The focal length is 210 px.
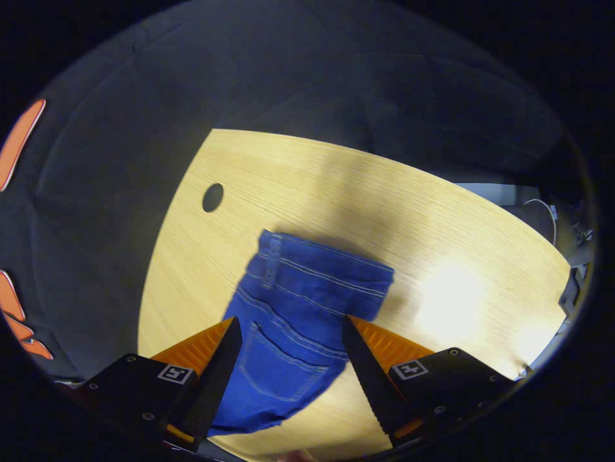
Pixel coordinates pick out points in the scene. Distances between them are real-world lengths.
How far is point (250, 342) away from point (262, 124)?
1.693ft

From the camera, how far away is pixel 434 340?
0.15m

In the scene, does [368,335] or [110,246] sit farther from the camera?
[110,246]

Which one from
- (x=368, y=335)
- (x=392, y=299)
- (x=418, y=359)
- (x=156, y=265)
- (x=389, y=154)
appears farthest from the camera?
(x=389, y=154)

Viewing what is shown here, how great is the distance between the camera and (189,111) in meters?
0.29

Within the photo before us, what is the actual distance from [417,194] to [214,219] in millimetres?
289

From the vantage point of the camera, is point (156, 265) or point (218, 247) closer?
point (218, 247)

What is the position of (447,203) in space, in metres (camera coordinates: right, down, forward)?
(0.147, -0.033, 0.176)

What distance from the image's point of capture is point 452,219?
0.17 metres

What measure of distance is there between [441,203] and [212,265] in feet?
1.04

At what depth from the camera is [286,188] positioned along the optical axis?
26.0 cm

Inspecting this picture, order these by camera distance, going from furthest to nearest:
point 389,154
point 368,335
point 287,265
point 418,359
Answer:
point 389,154
point 287,265
point 368,335
point 418,359

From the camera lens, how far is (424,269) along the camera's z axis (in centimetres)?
17.3

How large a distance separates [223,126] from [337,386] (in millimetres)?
575

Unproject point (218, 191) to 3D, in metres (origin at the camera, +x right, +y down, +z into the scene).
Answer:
(-0.147, -0.077, 0.316)

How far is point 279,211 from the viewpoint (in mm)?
255

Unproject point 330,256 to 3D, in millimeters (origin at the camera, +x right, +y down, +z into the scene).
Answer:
(23, 29, 204)

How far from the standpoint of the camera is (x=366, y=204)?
0.21 meters

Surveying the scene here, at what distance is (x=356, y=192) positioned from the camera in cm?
22.1

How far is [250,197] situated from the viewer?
281 millimetres

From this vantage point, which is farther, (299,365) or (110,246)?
(110,246)

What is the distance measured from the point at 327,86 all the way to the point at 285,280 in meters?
0.51

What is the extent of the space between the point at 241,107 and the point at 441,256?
0.49 meters
